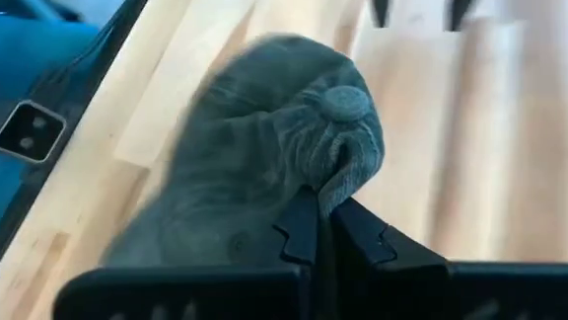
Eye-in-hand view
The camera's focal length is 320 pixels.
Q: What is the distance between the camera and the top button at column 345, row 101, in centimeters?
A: 11 centimetres.
